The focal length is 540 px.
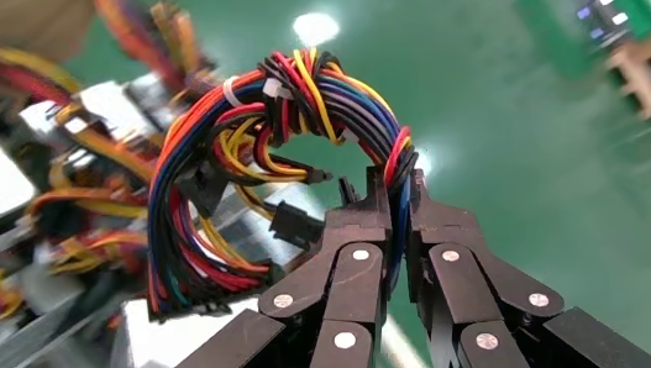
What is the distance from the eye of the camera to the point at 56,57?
0.526 metres

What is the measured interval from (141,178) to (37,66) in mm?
115

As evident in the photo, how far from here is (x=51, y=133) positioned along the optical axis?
0.419 metres

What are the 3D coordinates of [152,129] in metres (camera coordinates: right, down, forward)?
(-0.147, -0.047, 0.472)

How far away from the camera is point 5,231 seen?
1.220 feet

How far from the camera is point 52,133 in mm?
419

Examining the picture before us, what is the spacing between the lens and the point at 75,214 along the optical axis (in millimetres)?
384

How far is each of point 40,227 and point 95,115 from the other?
0.086m

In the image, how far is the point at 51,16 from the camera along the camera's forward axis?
477 mm

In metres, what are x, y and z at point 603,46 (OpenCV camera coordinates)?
(2.764, -1.369, 5.154)

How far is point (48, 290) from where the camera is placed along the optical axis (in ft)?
1.213

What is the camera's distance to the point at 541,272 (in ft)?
9.089

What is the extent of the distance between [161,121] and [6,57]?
12.9 cm

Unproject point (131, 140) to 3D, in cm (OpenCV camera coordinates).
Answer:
(-13.1, -3.0, 37.4)

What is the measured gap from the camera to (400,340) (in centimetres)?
66.4
